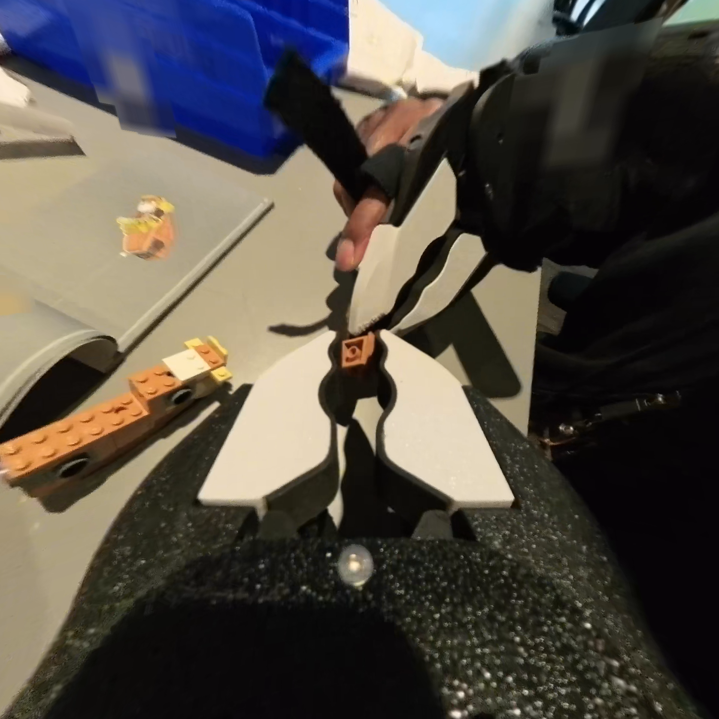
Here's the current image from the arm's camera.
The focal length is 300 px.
Input: Now find how far point (448, 220) is from point (465, 275). Give it in cm. Just the number.
Output: 3.7
Input: Could you estimate how far point (465, 275) is from the camera? Give it in cm. Just the number.
Output: 18.1
Input: Depth comparison between point (448, 220) and point (196, 459): which is farther?
Output: point (448, 220)
Input: Give me the range from the camera to point (382, 153). Give it in cm. Just the number.
Output: 15.1
Input: What's the range from the camera to point (379, 166)? Give it in cm. Just the number.
Output: 14.7
